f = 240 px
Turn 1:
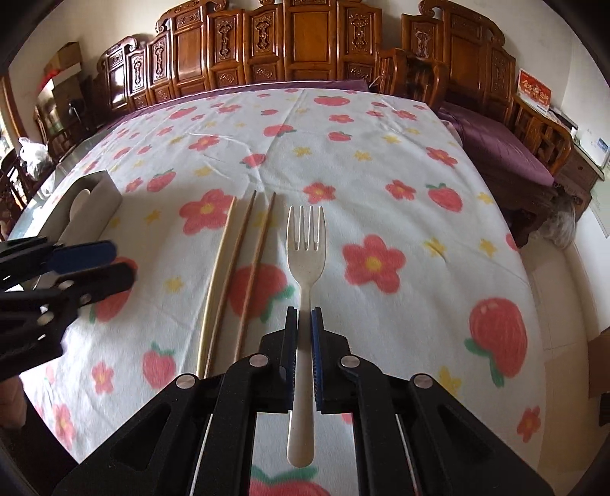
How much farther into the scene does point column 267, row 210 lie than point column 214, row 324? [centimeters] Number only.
6.6
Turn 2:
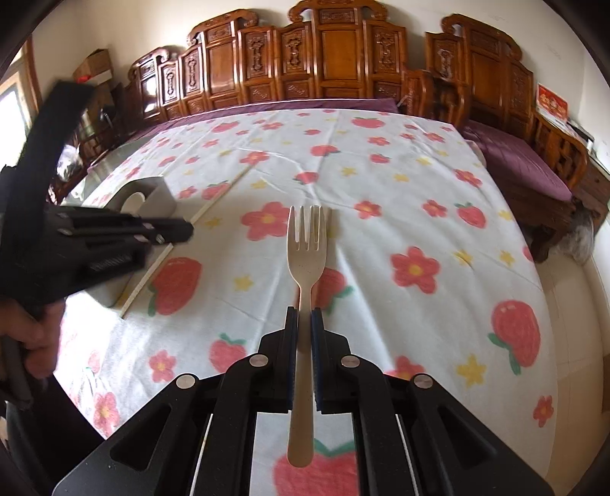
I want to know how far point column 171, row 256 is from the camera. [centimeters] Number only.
26.5
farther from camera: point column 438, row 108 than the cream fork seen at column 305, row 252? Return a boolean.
True
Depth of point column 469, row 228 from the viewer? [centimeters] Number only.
24.6
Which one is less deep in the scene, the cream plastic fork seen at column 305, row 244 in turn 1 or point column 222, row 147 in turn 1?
cream plastic fork seen at column 305, row 244 in turn 1
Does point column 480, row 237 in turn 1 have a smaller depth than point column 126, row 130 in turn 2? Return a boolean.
True
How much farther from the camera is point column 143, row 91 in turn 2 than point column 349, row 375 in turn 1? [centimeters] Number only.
108.6
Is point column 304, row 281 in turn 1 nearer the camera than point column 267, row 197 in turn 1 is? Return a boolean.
True
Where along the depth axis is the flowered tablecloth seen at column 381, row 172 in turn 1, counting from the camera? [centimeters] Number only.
26.5
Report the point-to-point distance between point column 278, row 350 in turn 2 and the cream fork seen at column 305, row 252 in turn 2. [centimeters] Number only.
8.2
